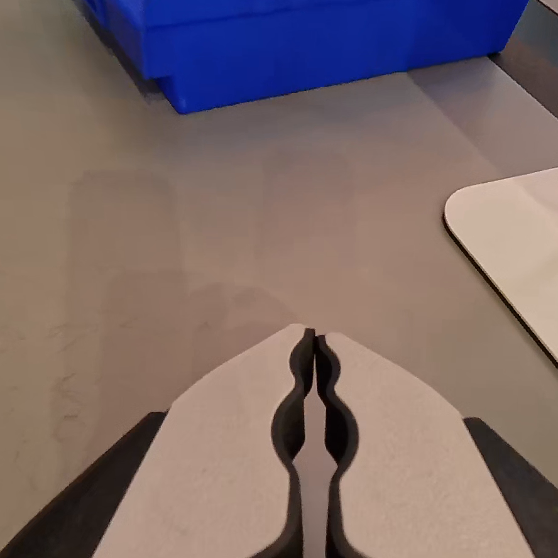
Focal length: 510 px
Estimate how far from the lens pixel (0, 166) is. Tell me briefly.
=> Maybe 27.6 cm.
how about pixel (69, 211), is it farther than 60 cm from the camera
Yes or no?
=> No
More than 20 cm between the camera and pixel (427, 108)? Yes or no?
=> Yes
